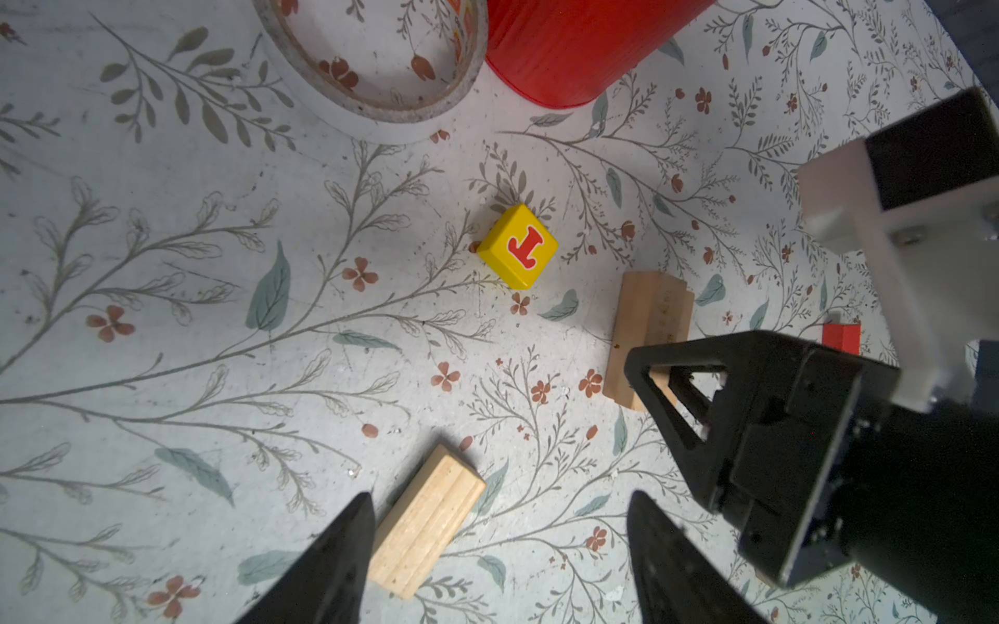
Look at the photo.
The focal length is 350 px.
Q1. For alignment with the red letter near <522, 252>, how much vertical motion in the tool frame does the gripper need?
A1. 0.034 m up

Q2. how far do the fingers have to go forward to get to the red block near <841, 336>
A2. approx. 0.207 m

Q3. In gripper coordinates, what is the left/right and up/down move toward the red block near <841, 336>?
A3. 0.308 m right and 0.071 m down

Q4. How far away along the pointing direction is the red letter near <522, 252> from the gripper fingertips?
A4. approx. 0.106 m

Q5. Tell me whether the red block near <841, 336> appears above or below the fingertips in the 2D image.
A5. above

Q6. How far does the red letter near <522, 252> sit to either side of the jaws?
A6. 0.013 m right

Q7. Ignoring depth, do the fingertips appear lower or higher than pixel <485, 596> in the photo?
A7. higher

